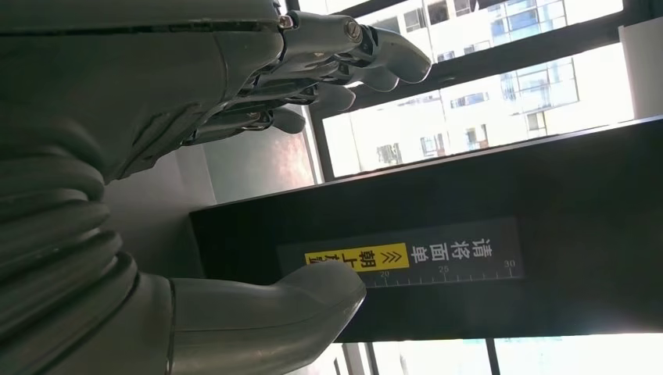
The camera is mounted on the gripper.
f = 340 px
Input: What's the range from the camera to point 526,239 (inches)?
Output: 9.0 inches
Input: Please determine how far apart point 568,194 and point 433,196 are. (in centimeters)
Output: 8.5 centimeters
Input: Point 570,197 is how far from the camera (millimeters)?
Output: 218 millimeters
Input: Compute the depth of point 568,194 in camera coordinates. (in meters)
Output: 0.218 meters
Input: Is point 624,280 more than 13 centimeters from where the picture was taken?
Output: yes
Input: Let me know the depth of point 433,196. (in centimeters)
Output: 24.7 centimeters
